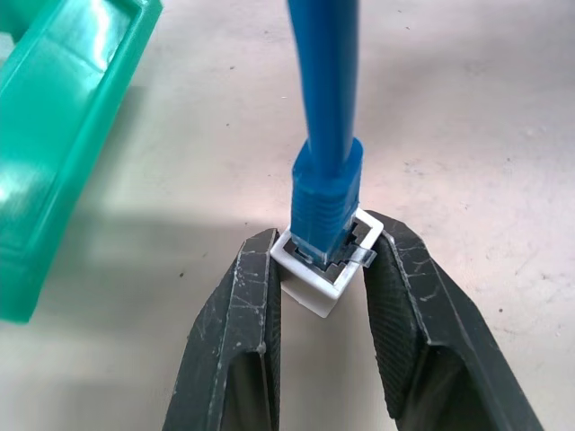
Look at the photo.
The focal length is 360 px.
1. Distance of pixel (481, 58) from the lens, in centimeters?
14.5 centimetres, roughly.
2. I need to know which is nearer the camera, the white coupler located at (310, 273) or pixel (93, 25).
Going with the white coupler located at (310, 273).
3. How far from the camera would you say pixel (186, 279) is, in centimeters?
Estimated at 10.8 centimetres.
